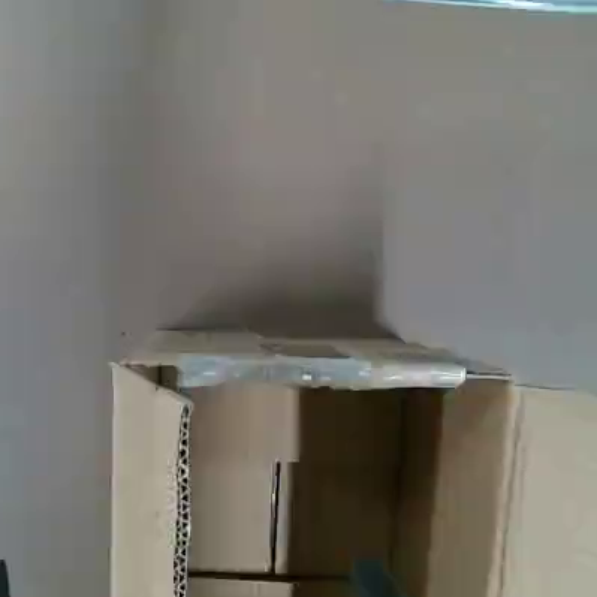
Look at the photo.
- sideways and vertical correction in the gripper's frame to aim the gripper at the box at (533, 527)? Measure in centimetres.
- Move 19.1 cm to the right and 6.4 cm down.
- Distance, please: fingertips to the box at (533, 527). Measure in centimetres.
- Estimated at 26.5 cm.
